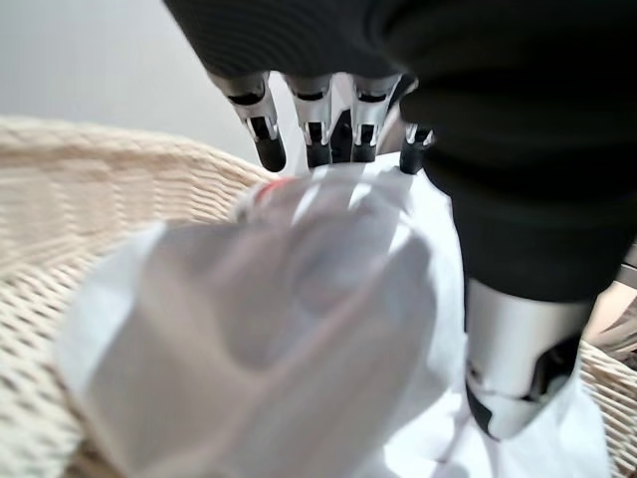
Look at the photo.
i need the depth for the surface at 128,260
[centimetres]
16.5

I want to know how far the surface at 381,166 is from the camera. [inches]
6.9

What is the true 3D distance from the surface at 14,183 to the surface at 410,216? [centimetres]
24.2

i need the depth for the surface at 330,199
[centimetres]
16.7

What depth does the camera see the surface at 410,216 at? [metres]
0.156

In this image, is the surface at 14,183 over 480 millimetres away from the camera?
No.

